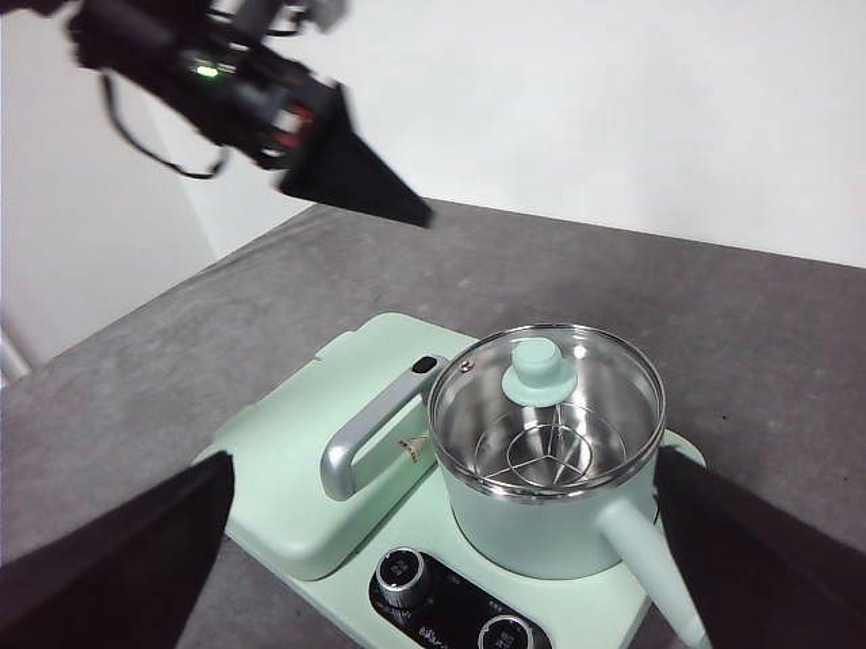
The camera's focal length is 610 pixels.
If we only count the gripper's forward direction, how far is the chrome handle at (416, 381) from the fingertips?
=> The approach depth from the fingertips to the chrome handle at (416, 381) is about 32.6 centimeters.
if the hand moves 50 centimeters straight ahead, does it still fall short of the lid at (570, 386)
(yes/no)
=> No.
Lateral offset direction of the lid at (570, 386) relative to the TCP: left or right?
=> With respect to the fingers, the lid at (570, 386) is located on the right.
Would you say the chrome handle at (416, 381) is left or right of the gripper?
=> Horizontally, the chrome handle at (416, 381) is offset from the gripper to the left.
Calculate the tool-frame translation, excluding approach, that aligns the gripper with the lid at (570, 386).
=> Aligning the claw with the lid at (570, 386) in the tool frame takes 8.1 centimeters right and 10.9 centimeters down.
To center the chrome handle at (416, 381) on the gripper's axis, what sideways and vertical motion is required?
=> To center the chrome handle at (416, 381) on the tool axis, the gripper moves 2.2 centimeters left and 14.5 centimeters down.
